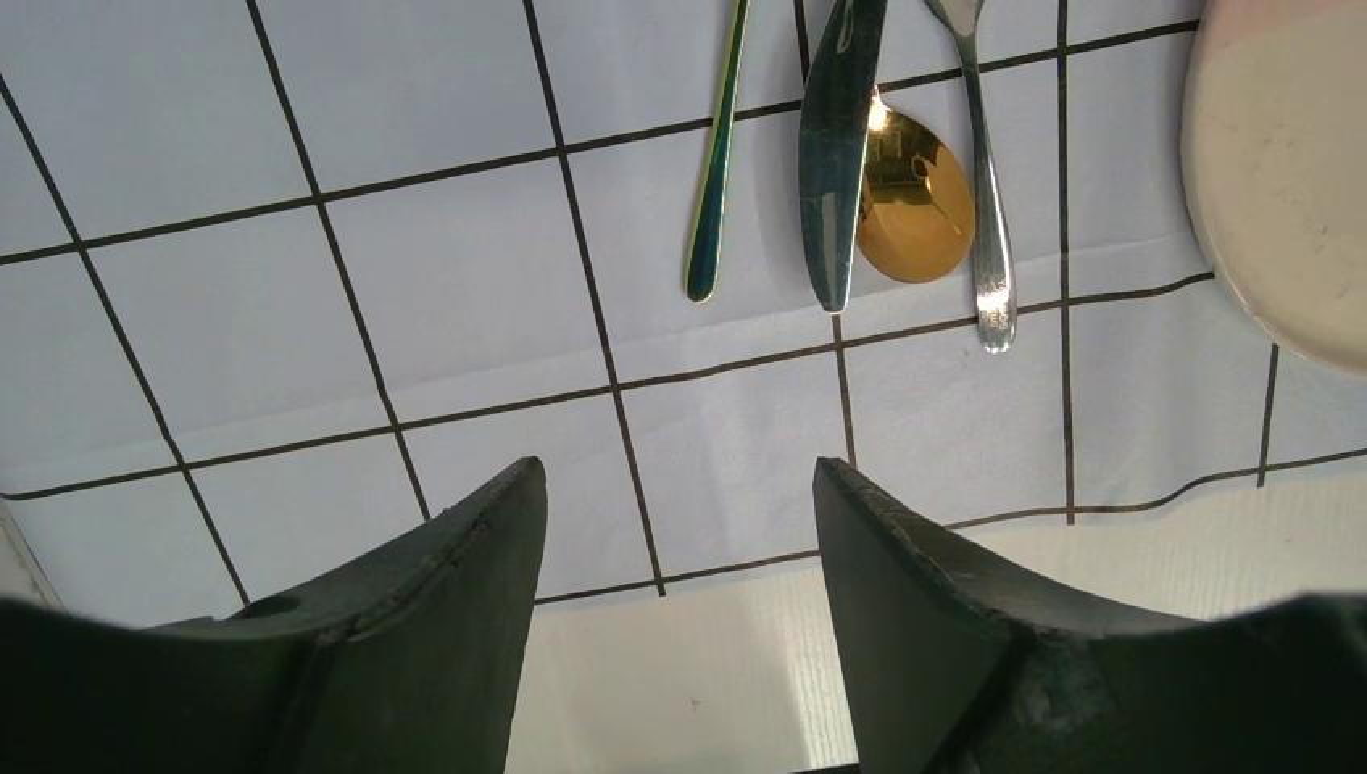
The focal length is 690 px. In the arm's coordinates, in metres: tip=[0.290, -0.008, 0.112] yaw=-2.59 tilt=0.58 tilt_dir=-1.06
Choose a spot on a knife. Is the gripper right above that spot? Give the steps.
Knife: pixel (839, 162)
Going straight down, the gripper lands at: (676, 353)
Offset right in the image ~ 0.051 m
Offset up in the image ~ 0.065 m
Image right, in the arm's axes = (cos(yaw), sin(yaw)) = (cos(-2.59), sin(-2.59)) = (-0.852, -0.524)
Image up, in the arm's axes = (-sin(yaw), cos(yaw)) = (0.524, -0.852)
Move = offset right * image right + offset up * image up = 0.051 * (-0.852, -0.524) + 0.065 * (0.524, -0.852) = (-0.009, -0.082) m
Target = tip + move = (0.290, -0.008) + (-0.009, -0.082) = (0.281, -0.090) m
Distance to move = sqrt((-0.009)**2 + (-0.082)**2) = 0.082 m
Lined up (within 0.02 m)? 0.082 >= 0.02, so no
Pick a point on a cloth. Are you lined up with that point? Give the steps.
Cloth: pixel (468, 291)
Going straight down, the gripper lands at: (676, 353)
Offset right in the image ~ -0.071 m
Offset up in the image ~ 0.024 m
Image right, in the arm's axes = (cos(yaw), sin(yaw)) = (cos(-2.59), sin(-2.59)) = (-0.852, -0.524)
Image up, in the arm's axes = (-sin(yaw), cos(yaw)) = (0.524, -0.852)
Move = offset right * image right + offset up * image up = -0.071 * (-0.852, -0.524) + 0.024 * (0.524, -0.852) = (0.073, 0.017) m
Target = tip + move = (0.290, -0.008) + (0.073, 0.017) = (0.363, 0.009) m
Distance to move = sqrt(0.073**2 + 0.017**2) = 0.075 m
Lined up (within 0.02 m)? 0.075 >= 0.02, so no
